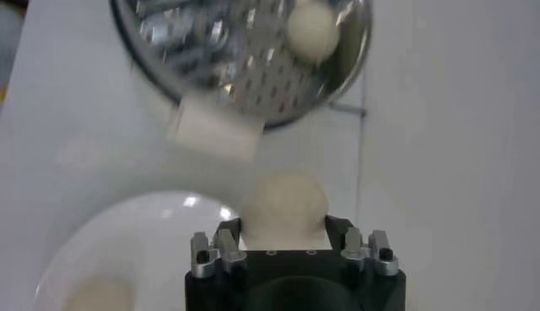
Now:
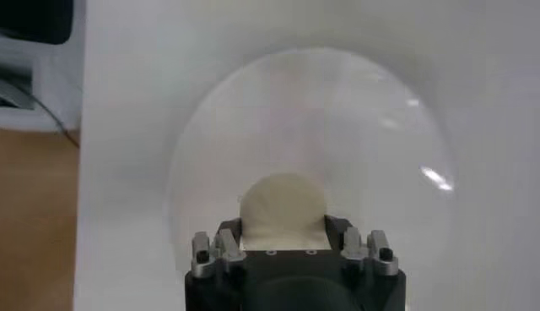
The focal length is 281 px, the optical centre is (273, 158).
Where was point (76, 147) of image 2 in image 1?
out of view
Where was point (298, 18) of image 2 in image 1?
[156, 191]
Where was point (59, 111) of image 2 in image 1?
out of view
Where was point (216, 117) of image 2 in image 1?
[78, 269]
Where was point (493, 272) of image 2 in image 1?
out of view
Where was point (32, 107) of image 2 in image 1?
out of view
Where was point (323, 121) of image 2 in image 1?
[167, 266]
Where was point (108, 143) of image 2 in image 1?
out of view
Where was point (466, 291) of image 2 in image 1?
out of view
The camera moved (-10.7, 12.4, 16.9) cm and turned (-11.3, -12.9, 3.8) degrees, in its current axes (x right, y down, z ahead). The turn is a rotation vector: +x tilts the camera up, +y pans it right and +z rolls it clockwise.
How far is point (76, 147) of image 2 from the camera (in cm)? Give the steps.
In image 1: out of view, so can't triangulate
Depth by eye ~ 90.3 cm
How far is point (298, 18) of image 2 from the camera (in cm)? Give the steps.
In image 1: (156, 191)
Lens distortion: small
With the camera's turn undone = (156, 191) rotated by (11.3, 12.9, -3.8) degrees = (226, 140)
Parallax in y = 140 - 18 = 122 px
Pixels from centre = 140 - 158 = -18 px
Depth = (focal length * move down - pixels from centre * move ahead) / parallax = (281 * 12.4 - (-18) * 16.9) / 122 = (3484.4 - (-304.2)) / 122 = 3788.6 / 122 = 31.1 cm
